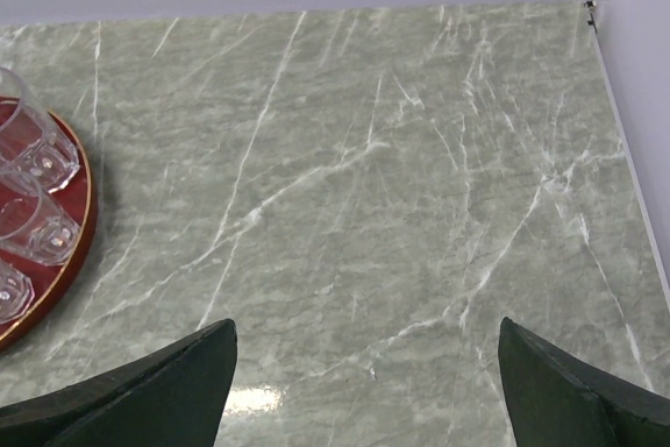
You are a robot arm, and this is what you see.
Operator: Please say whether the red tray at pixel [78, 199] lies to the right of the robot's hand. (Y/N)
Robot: N
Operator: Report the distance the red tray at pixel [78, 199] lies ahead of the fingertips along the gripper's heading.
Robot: 25.3 cm
